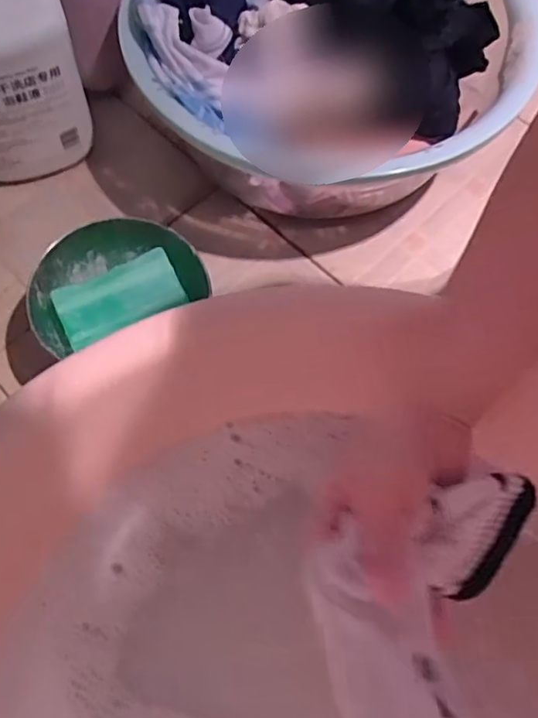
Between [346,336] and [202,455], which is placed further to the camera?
[202,455]

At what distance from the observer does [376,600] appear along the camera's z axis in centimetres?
29.0

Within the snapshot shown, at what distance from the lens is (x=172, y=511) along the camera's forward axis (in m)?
0.437

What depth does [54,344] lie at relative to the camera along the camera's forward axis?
50.2 centimetres

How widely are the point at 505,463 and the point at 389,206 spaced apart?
284mm

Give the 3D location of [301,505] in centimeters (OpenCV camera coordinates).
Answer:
(2.1, 10.1, 42.9)

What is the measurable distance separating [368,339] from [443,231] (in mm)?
300

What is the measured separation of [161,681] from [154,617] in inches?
1.47

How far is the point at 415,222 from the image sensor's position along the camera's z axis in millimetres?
632

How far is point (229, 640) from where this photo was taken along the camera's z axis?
0.398m

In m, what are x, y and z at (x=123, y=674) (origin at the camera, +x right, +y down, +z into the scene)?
(-0.093, 0.200, 0.389)

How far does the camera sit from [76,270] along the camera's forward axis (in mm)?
534

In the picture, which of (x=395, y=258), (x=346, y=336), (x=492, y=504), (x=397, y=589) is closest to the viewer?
(x=397, y=589)

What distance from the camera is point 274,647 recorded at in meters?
0.396

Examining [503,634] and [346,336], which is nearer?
[346,336]

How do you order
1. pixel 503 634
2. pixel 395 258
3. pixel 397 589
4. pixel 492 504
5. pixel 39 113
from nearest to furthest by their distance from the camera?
pixel 397 589
pixel 492 504
pixel 503 634
pixel 39 113
pixel 395 258

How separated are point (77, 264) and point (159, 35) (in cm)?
21.2

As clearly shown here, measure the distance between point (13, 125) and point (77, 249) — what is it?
0.473ft

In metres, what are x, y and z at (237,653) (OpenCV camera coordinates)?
(-0.021, 0.187, 0.396)

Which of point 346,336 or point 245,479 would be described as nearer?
point 346,336

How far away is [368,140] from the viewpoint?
0.564m

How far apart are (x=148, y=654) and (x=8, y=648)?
0.088 metres

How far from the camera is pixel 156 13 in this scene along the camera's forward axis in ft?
1.704
